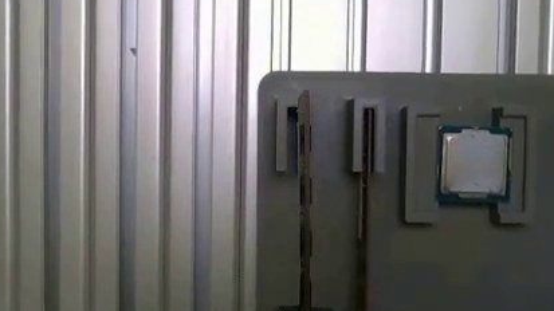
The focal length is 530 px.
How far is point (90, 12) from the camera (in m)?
0.273
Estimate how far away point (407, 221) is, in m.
0.269
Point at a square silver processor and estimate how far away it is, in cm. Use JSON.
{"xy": [475, 164], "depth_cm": 25.6}
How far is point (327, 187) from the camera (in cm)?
26.8
